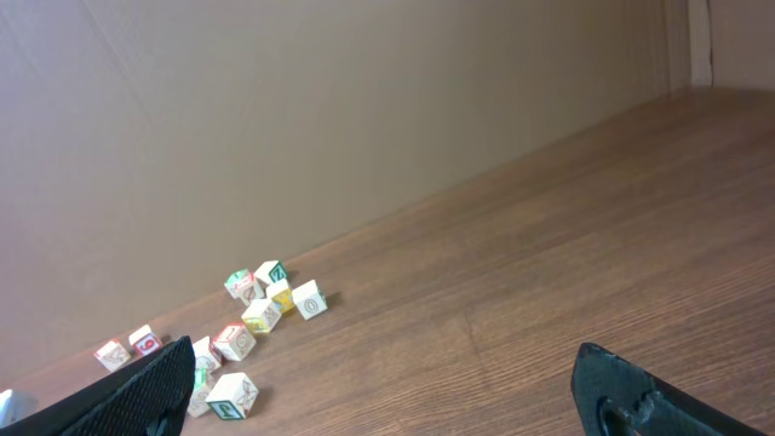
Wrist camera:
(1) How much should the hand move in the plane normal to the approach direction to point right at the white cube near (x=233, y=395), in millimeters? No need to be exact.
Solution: To center the white cube near (x=233, y=395) on the tool axis, the gripper moves 139 millimeters to the left and 226 millimeters down.
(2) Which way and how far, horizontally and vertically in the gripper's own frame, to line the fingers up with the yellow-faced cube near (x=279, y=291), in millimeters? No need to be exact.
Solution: In the end effector's frame, pointing the fingers straight at the yellow-faced cube near (x=279, y=291) calls for a shift of 135 millimeters to the left and 220 millimeters down.
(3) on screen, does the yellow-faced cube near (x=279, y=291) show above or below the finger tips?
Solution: The yellow-faced cube near (x=279, y=291) appears above the finger tips in the shot.
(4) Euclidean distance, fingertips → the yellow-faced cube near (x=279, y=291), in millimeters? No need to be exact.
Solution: From the end effector fingertips to the yellow-faced cube near (x=279, y=291) it is 426 millimeters.
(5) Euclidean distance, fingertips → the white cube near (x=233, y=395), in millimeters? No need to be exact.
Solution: From the end effector fingertips to the white cube near (x=233, y=395) it is 323 millimeters.
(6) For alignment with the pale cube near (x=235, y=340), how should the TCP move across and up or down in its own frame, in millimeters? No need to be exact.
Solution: To line the gripper up with the pale cube near (x=235, y=340) in its own frame, it should move 172 millimeters to the left and 244 millimeters down.
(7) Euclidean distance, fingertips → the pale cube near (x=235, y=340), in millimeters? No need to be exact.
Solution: From the end effector fingertips to the pale cube near (x=235, y=340) it is 406 millimeters.
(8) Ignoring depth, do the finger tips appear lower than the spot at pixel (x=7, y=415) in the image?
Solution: No.
